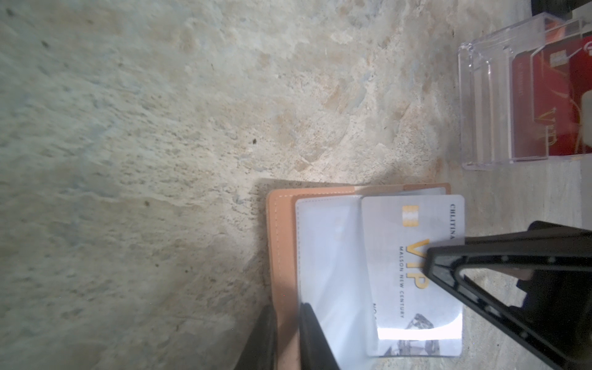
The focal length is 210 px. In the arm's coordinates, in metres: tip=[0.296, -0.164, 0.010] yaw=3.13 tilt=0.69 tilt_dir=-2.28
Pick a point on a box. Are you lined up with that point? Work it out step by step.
Box: at (480, 105)
Going straight down, the gripper lands at: (282, 312)
Error right in the picture ≈ 0.220 m
Error up in the picture ≈ 0.139 m
Picture right, in the arm's axes = (cos(yaw), sin(yaw)) = (cos(3.13), sin(3.13)) = (-1.000, 0.012)
Picture up, in the arm's axes = (-sin(yaw), cos(yaw)) = (-0.012, -1.000)
Move = error right × picture right + error up × picture up = 0.220 × (-1.000, 0.012) + 0.139 × (-0.012, -1.000) = (-0.222, -0.136) m
New position = tip + move = (0.296, -0.164) + (-0.222, -0.136) = (0.074, -0.300) m
Length of the move = √((-0.222)² + (-0.136)²) = 0.260 m
Lined up (within 0.02 m)? 0.260 ≥ 0.02, so no
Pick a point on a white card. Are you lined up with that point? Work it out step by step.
White card: at (394, 304)
Going straight down, the gripper lands at: (282, 312)
Error right in the picture ≈ 0.071 m
Error up in the picture ≈ -0.009 m (as if seen from straight overhead; perspective puts the point's pixel above the landing spot)
Picture right, in the arm's axes = (cos(yaw), sin(yaw)) = (cos(3.13), sin(3.13)) = (-1.000, 0.012)
Picture up, in the arm's axes = (-sin(yaw), cos(yaw)) = (-0.012, -1.000)
Move = error right × picture right + error up × picture up = 0.071 × (-1.000, 0.012) + (-0.009) × (-0.012, -1.000) = (-0.071, 0.010) m
New position = tip + move = (0.296, -0.164) + (-0.071, 0.010) = (0.225, -0.154) m
Length of the move = √((-0.071)² + 0.010²) = 0.072 m
Lined up (within 0.02 m)? 0.072 ≥ 0.02, so no
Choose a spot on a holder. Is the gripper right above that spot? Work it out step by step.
Holder: at (282, 224)
Going straight down, the gripper lands at: (282, 312)
Error right in the picture ≈ -0.001 m
Error up in the picture ≈ 0.038 m
Picture right, in the arm's axes = (cos(yaw), sin(yaw)) = (cos(3.13), sin(3.13)) = (-1.000, 0.012)
Picture up, in the arm's axes = (-sin(yaw), cos(yaw)) = (-0.012, -1.000)
Move = error right × picture right + error up × picture up = -0.001 × (-1.000, 0.012) + 0.038 × (-0.012, -1.000) = (0.001, -0.038) m
New position = tip + move = (0.296, -0.164) + (0.001, -0.038) = (0.297, -0.202) m
Length of the move = √(0.001² + (-0.038)²) = 0.038 m
Lined up (within 0.02 m)? 0.038 ≥ 0.02, so no
